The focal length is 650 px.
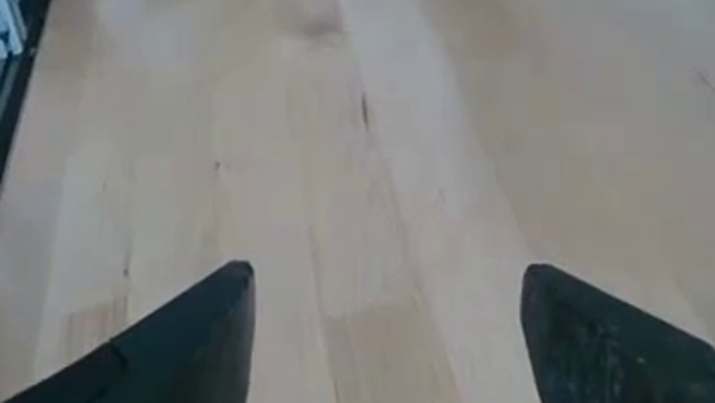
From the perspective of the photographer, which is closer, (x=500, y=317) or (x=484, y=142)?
(x=500, y=317)

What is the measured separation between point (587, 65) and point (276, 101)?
0.572ft

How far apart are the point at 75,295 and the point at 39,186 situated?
0.321 feet

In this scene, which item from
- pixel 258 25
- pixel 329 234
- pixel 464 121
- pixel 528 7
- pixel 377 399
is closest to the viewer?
pixel 377 399

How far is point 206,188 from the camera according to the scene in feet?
1.150

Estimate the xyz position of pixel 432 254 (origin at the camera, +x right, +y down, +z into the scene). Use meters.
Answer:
(0.033, 0.024, 0.292)

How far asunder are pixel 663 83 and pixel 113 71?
1.131 ft

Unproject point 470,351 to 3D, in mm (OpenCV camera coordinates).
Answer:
(44, 59, 259)

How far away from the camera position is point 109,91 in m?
0.430

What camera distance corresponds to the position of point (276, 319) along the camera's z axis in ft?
0.944

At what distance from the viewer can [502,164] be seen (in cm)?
31.6

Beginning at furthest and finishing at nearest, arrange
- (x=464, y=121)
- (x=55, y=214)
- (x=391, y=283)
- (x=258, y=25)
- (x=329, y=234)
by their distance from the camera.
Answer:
1. (x=258, y=25)
2. (x=55, y=214)
3. (x=464, y=121)
4. (x=329, y=234)
5. (x=391, y=283)

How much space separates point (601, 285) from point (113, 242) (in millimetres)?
240

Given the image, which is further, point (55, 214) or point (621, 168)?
point (55, 214)

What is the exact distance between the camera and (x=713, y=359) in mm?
74

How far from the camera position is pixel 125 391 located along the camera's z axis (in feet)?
0.203

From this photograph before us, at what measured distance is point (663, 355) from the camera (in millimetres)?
74

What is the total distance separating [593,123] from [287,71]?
0.183 metres

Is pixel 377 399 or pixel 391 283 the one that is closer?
pixel 377 399

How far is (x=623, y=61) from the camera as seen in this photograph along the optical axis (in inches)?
13.50

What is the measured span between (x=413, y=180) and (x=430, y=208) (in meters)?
0.020

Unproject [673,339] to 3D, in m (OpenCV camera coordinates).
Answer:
(0.038, 0.017, 0.079)

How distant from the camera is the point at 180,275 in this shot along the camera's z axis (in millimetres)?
315
